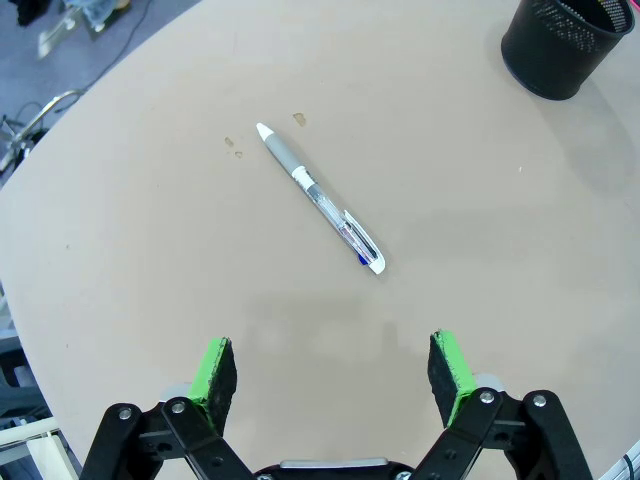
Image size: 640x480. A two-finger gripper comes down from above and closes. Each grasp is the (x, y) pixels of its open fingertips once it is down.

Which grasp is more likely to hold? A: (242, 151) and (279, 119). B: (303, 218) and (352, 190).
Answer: B

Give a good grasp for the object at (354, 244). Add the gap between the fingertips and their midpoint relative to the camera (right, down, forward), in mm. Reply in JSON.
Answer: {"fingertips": [[297, 209], [333, 179]], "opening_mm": 33, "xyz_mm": [-3, -36, 252]}

